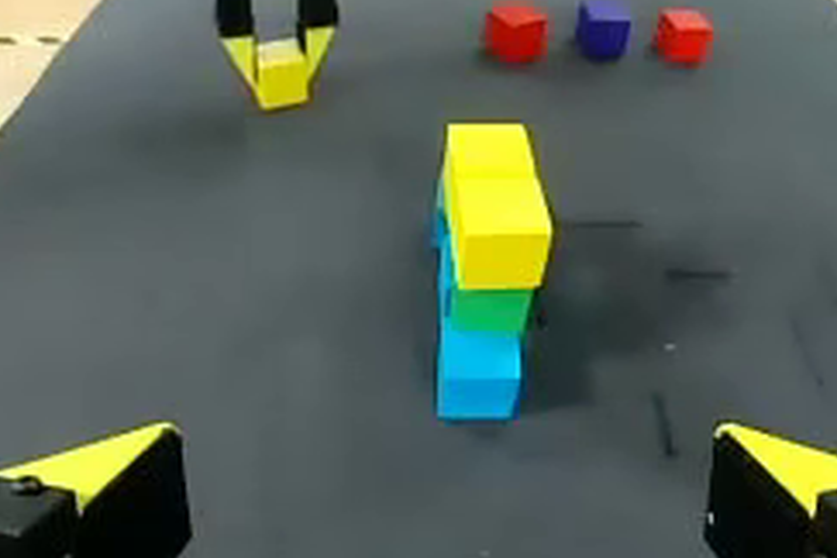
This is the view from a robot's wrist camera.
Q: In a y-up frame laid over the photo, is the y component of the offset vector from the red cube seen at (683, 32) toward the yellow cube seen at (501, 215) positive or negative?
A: negative
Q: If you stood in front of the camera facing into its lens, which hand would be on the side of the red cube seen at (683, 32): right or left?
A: left
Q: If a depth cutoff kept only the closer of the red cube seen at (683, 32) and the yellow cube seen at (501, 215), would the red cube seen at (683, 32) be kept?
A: no
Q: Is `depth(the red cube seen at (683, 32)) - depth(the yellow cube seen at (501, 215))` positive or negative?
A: positive
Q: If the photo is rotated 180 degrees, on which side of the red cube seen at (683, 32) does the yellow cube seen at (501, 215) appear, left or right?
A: right
